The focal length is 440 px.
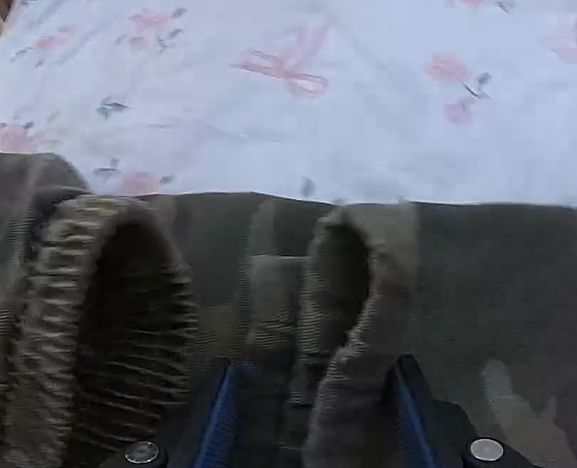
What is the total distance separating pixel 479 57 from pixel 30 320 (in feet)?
0.719

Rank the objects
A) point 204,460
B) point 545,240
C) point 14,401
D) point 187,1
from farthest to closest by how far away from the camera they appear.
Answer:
1. point 187,1
2. point 545,240
3. point 14,401
4. point 204,460

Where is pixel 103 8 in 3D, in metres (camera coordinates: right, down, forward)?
(-0.130, -0.157, 0.257)

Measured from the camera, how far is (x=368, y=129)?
183 millimetres

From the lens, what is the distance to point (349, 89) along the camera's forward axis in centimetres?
19.4

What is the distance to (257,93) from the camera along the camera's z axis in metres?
0.201

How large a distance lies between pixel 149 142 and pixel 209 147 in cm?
3.2

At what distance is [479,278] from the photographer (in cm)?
14.2

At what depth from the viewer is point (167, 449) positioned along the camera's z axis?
78 mm

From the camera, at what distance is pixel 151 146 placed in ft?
0.643

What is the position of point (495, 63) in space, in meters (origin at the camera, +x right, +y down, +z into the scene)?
(0.102, -0.087, 0.191)

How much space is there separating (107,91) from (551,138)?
22.5cm

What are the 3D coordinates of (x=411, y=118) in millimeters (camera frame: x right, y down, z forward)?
(53, -51, 183)

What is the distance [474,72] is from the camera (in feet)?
0.624

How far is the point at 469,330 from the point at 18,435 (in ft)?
0.460

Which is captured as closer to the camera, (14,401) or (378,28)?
(14,401)

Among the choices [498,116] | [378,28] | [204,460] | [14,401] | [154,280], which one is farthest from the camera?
[378,28]

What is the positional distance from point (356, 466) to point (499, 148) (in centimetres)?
13.9

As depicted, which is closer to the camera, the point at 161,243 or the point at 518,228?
the point at 161,243

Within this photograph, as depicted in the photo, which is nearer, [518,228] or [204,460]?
[204,460]

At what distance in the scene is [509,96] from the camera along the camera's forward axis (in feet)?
0.595

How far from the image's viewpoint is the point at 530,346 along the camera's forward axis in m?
0.128

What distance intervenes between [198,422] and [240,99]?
0.506 ft
